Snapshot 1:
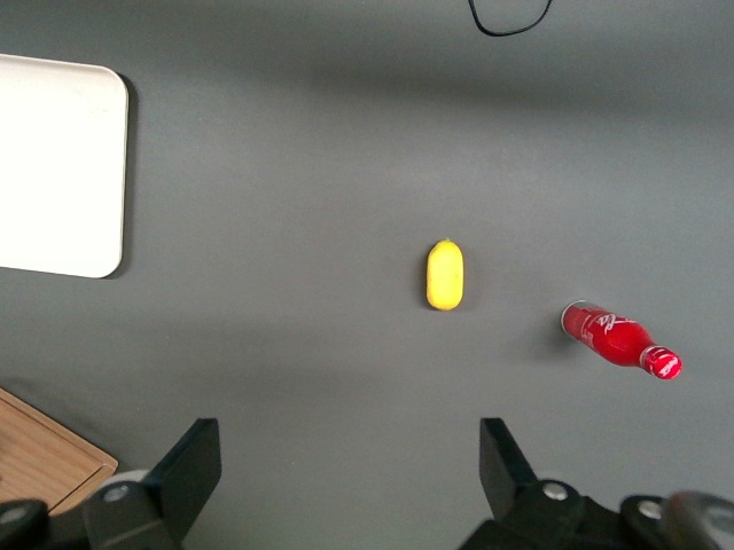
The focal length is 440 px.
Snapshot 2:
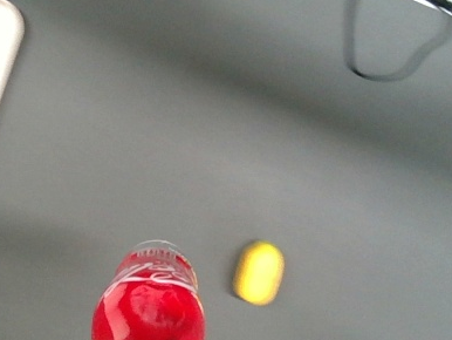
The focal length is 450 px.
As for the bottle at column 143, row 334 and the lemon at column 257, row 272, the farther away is the lemon.
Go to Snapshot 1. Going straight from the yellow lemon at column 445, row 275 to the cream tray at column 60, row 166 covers 20.1 inches.
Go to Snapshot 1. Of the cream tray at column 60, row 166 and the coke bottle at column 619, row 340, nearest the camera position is the coke bottle.
